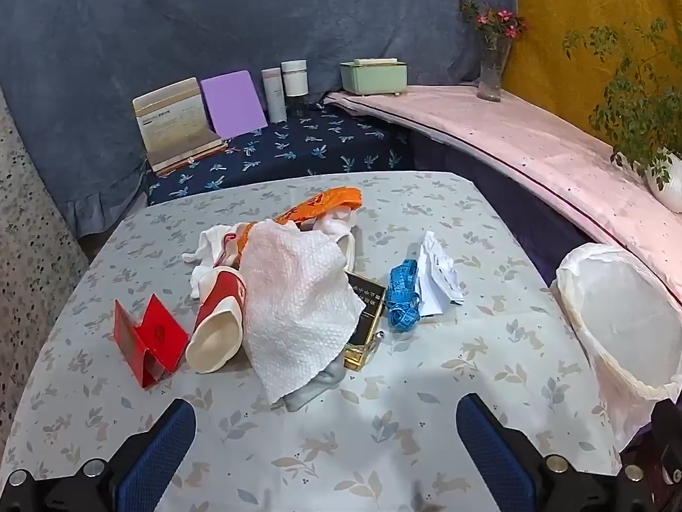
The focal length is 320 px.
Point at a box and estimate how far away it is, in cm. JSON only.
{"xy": [364, 321], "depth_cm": 29.1}
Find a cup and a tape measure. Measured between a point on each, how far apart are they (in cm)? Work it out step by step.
Cup: at (218, 331), depth ≈ 25.2 cm
Tape measure: at (403, 295), depth ≈ 28.5 cm
Gap across the image ≈ 16.1 cm
Depth gap = 28.5 − 25.2 = 3.3 cm
Straight-line distance = √(gap across the image² + depth gap²) = √(16.1² + 3.3²) = 16.4 cm
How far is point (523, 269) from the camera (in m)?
0.34
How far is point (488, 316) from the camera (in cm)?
29.6
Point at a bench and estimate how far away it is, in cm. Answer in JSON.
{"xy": [426, 435], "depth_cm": 22.8}
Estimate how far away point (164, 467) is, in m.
0.08
